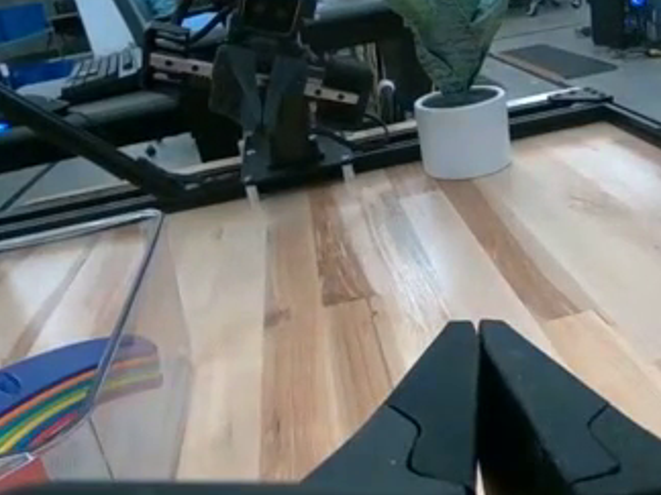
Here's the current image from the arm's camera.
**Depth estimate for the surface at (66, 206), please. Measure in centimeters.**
81.4

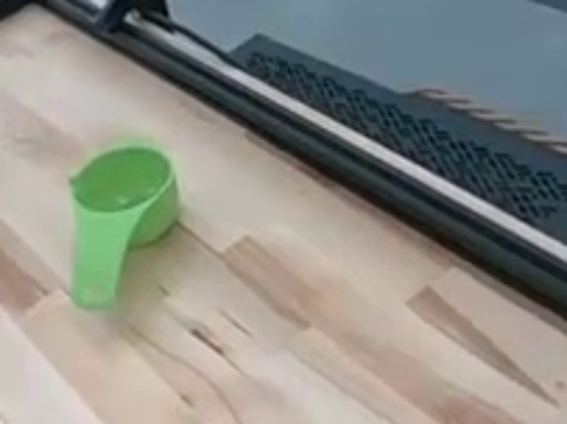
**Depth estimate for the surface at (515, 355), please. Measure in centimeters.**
51.5

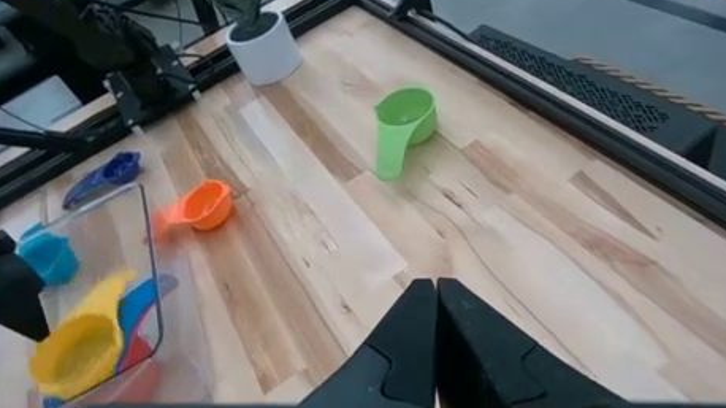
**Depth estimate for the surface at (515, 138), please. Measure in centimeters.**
57.9

